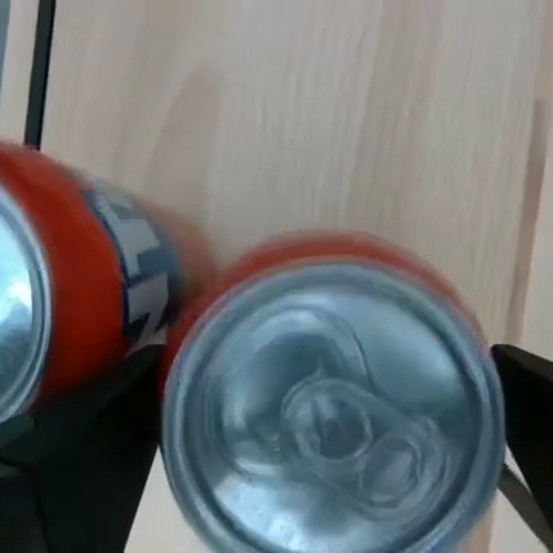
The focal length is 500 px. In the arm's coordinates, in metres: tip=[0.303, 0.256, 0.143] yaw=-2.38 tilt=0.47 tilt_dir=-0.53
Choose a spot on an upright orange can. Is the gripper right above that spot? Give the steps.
Upright orange can: at (329, 407)
Where the gripper would land: (329, 367)
Offset right in the picture ≈ 0.002 m
Offset up in the picture ≈ -0.004 m
Picture right, in the arm's axes = (cos(yaw), sin(yaw)) = (cos(-2.38), sin(-2.38)) = (-0.724, -0.690)
Picture up, in the arm's axes = (-sin(yaw), cos(yaw)) = (0.690, -0.724)
Move = offset right × picture right + offset up × picture up = 0.002 × (-0.724, -0.690) + (-0.004) × (0.690, -0.724) = (-0.004, 0.002) m
Target = tip + move = (0.303, 0.256) + (-0.004, 0.002) = (0.299, 0.258) m
Length of the move = √((-0.004)² + 0.002²) = 0.004 m
Lined up (within 0.02 m)? 0.004 < 0.02, so yes
